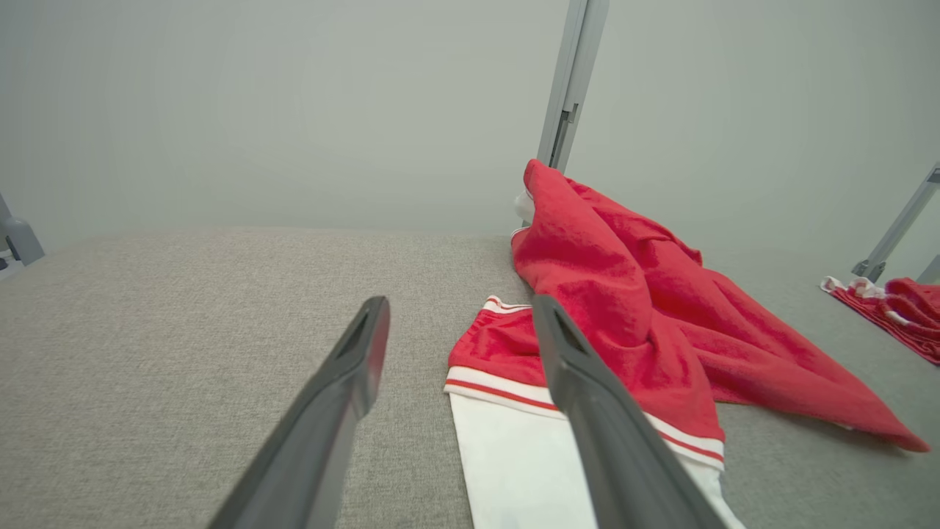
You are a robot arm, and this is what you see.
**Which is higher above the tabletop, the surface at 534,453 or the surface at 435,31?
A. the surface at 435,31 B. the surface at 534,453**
A

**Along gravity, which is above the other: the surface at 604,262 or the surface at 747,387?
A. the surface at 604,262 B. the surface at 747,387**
A

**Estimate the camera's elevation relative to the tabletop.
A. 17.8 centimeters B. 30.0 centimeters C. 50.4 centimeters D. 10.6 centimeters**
A

